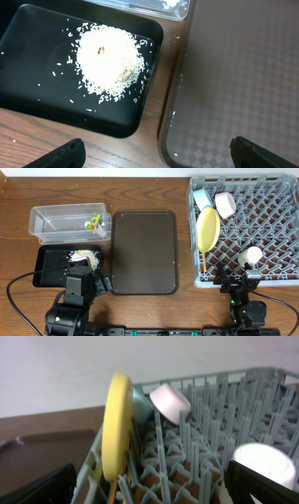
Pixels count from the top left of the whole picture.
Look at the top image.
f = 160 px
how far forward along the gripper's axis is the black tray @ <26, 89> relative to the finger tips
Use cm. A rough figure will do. It's 15 centimetres.
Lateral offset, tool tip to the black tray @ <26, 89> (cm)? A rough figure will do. Something like 20 centimetres to the left.
